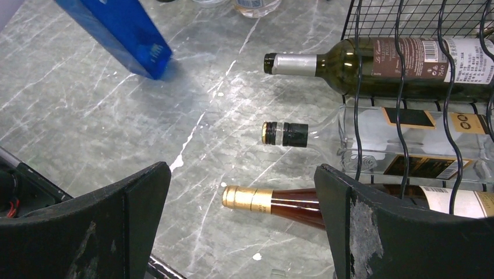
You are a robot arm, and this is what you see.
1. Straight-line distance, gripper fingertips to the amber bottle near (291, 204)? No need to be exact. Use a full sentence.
Right now, the amber bottle near (291, 204) is 16 cm from the gripper tips.
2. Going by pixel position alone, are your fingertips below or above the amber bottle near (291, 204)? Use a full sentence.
In the 2D image, the fingertips are above the amber bottle near (291, 204).
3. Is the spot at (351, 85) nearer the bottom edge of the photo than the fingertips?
No.
